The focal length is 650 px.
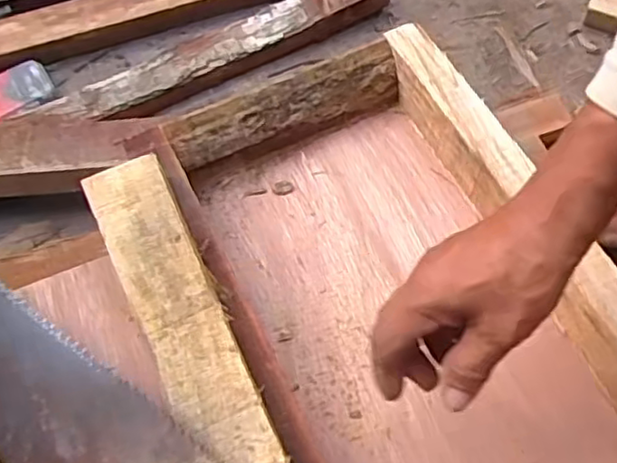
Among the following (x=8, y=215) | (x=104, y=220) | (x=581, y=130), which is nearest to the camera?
(x=581, y=130)

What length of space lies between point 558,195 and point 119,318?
0.313 m

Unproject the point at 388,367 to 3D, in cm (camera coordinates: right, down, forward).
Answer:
(4.8, 8.1, 39.0)

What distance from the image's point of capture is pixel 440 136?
59.4 centimetres

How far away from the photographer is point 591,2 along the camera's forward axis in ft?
2.681

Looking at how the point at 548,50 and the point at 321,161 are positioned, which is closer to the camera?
the point at 321,161

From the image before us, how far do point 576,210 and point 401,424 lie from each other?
24.7 cm

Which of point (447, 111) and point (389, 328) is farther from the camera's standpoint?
point (447, 111)

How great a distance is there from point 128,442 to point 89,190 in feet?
0.628

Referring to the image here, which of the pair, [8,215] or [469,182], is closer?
[469,182]

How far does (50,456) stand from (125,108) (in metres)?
0.458

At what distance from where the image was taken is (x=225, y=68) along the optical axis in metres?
0.789

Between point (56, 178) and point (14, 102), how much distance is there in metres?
0.176

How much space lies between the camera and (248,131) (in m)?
0.583

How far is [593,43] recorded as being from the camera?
82.7 centimetres

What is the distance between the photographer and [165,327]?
0.438 metres

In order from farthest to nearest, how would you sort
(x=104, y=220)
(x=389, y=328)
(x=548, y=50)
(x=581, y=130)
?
1. (x=548, y=50)
2. (x=104, y=220)
3. (x=389, y=328)
4. (x=581, y=130)

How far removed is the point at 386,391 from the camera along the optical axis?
401mm

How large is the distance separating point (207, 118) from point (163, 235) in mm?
143

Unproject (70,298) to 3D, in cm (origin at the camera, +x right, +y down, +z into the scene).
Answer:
(-17.7, 5.0, 48.5)

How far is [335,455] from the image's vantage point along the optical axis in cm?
49.3

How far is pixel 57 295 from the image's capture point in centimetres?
48.6

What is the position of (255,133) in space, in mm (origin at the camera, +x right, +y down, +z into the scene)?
(-47, -88, 587)
